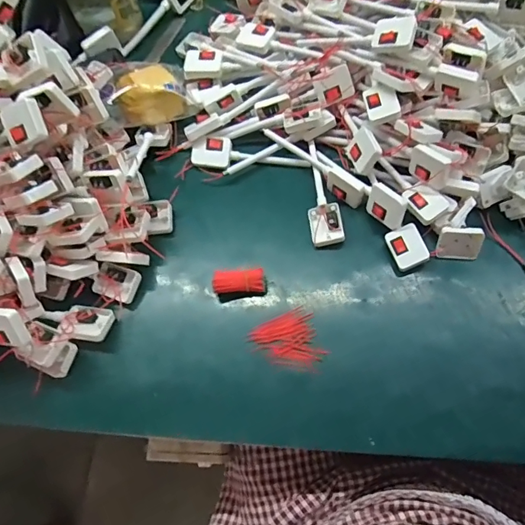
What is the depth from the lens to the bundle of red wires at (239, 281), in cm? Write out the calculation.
Opposite edges: (212, 283), (265, 281)
Physical size parallel to the image plane ≈ 6.2 cm
Size in the image = √((265 - 212)² + (283 - 281)²) = 53 px
Focal length ≈ 440 px
Depth = focal length × physical size / size in the image = 440 × 6.2 / 53 = 51.5 cm
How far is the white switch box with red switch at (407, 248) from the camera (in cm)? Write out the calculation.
Opposite edges: (398, 229), (417, 267)
Physical size parallel to the image plane ≈ 5.0 cm
Size in the image = √((417 - 398)² + (267 - 229)²) = 42 px
Depth = focal length × physical size / size in the image = 440 × 5.0 / 42 = 52.4 cm
